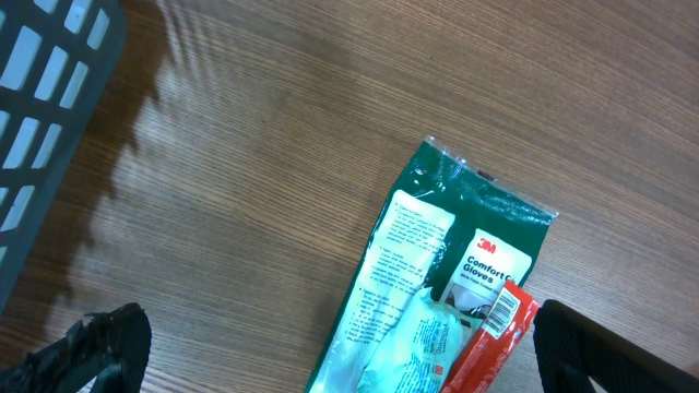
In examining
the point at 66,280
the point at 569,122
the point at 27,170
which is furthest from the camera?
the point at 569,122

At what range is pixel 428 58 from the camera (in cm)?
28.2

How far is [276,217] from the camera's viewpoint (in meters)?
0.264

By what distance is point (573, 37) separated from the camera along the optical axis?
11.96 inches

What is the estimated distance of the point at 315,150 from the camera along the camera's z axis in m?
0.269

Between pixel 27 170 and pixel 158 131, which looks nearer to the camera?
pixel 27 170

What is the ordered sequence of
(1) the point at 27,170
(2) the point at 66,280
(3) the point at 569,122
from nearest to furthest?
(1) the point at 27,170, (2) the point at 66,280, (3) the point at 569,122

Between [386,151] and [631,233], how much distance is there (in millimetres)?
239

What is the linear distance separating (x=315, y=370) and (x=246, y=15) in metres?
0.269

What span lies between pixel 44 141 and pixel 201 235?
0.105m

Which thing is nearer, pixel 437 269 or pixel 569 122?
pixel 437 269

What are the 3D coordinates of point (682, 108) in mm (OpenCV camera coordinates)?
(305, -82, 323)

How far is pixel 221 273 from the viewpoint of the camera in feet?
0.848

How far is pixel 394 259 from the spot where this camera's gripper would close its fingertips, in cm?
17.2

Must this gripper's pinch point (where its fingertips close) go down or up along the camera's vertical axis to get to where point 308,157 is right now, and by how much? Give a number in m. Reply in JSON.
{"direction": "up", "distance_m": 0.064}

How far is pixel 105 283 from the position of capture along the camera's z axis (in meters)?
0.246

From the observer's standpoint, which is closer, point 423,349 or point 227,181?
point 423,349

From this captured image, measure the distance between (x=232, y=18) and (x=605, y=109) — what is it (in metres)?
0.321

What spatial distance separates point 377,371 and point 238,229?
142 mm

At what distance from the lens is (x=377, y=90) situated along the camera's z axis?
0.905 feet

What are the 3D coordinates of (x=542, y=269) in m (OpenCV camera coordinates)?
(0.164, 0.062, 0.302)

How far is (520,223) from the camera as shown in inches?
11.21

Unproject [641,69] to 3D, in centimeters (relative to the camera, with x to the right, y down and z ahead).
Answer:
(26.2, -11.5, 31.6)

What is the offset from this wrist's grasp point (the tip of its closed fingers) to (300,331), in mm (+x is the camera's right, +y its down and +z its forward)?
(-37, 68, 173)

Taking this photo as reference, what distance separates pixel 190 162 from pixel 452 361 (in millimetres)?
228

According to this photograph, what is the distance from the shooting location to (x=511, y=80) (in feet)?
0.967

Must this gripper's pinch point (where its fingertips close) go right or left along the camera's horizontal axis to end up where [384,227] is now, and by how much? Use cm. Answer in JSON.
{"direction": "right", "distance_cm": 2.6}
